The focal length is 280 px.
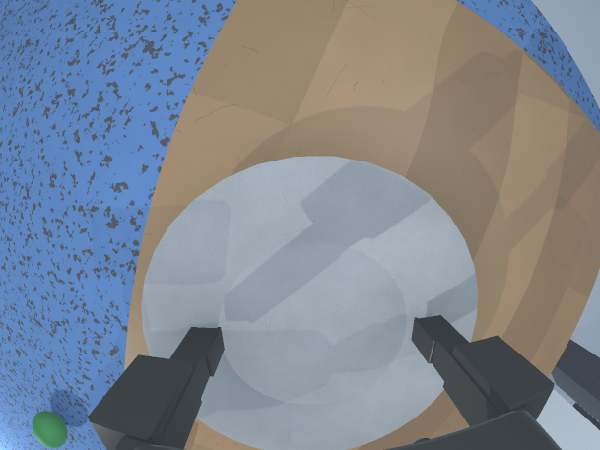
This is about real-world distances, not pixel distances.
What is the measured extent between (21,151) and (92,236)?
0.319ft

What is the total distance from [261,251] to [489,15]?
210 millimetres

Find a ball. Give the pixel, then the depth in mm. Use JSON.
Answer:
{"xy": [56, 421], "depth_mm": 136}

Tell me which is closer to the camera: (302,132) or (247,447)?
(302,132)

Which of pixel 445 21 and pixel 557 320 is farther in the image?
pixel 557 320

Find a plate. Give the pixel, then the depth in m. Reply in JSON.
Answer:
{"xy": [310, 300], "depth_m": 0.131}

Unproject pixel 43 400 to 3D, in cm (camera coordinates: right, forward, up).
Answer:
(-25.8, 14.8, -17.6)

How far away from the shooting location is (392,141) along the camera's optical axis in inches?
4.92

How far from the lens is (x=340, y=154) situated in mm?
125

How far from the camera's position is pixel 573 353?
839mm

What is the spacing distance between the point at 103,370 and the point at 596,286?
7.188 ft

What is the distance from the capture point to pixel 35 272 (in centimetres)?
13.0

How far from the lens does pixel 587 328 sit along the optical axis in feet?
3.329

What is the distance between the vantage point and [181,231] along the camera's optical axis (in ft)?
0.369

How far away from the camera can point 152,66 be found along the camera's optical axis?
0.381 ft

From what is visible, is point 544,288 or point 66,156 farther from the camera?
point 544,288

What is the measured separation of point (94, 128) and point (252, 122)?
95mm

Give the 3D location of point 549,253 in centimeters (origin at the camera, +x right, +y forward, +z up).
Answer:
(17.7, 13.7, -1.9)

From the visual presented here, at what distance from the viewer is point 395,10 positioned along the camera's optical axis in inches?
4.50
